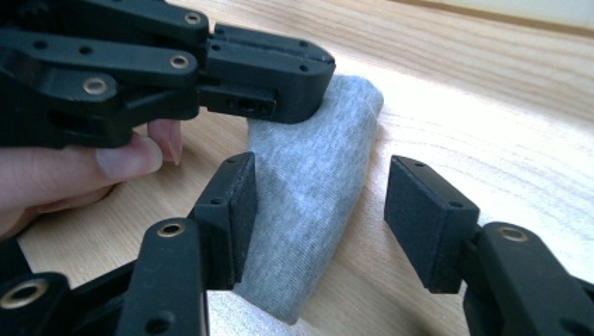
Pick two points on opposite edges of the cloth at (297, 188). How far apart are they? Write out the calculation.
Real span ~ 5.9 cm
Endpoints: (267, 313), (315, 114)
Span in pixels = sqrt((315 - 267)**2 + (313 - 114)**2) = 205 px
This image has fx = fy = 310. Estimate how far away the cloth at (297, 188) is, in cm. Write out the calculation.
Depth = focal length * real span / span in pixels = 310 * 5.9 / 205 = 8.9 cm
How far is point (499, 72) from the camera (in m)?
0.125
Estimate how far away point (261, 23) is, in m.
0.190
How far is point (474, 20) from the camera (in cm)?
14.1
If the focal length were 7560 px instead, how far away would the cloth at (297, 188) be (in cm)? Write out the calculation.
Depth = focal length * real span / span in pixels = 7560 * 5.9 / 205 = 217.6 cm
